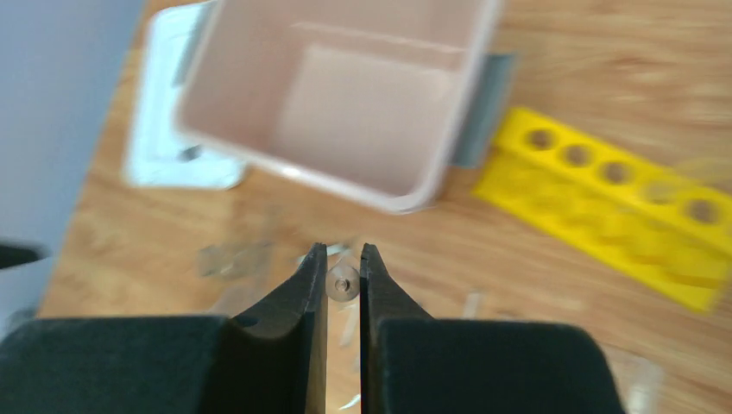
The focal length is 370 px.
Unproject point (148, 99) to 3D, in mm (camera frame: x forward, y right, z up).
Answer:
(594, -346, 170)

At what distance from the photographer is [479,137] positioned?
302mm

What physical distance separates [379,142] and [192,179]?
28.5 cm

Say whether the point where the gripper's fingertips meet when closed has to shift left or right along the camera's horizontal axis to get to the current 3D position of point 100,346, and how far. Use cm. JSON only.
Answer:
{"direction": "left", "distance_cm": 1.7}

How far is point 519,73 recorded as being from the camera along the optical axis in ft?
1.388

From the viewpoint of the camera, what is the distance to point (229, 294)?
500 mm

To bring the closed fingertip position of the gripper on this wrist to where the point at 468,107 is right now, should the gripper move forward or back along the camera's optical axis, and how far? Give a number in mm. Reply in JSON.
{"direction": "forward", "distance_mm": 164}

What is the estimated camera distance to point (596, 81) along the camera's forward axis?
39.6cm

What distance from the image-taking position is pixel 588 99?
396mm

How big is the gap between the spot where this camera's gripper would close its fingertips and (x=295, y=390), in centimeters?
9.2

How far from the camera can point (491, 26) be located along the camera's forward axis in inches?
11.59

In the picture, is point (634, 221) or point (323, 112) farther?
point (323, 112)

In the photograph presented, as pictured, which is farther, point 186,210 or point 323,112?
point 186,210

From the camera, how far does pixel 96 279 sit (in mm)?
582

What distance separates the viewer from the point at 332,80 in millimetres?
495

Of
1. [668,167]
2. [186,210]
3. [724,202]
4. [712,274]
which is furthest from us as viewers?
[186,210]

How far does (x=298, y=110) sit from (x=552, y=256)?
360 millimetres

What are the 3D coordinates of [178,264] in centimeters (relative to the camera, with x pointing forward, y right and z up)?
(53.5, -26.7, -8.6)

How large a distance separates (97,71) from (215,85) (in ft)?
1.278

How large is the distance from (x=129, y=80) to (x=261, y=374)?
2.408ft

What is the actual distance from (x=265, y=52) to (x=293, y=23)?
0.056m

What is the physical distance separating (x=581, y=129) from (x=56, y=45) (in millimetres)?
761

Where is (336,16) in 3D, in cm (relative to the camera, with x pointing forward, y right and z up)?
(43.2, -3.1, 22.0)

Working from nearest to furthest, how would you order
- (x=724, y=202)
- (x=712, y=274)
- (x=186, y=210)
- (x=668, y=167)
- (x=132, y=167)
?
1. (x=724, y=202)
2. (x=712, y=274)
3. (x=668, y=167)
4. (x=186, y=210)
5. (x=132, y=167)

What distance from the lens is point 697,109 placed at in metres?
0.364

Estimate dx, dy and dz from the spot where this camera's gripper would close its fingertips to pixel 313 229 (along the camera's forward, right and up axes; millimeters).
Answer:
(326, -56, -13)

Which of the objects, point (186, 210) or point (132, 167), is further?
point (132, 167)
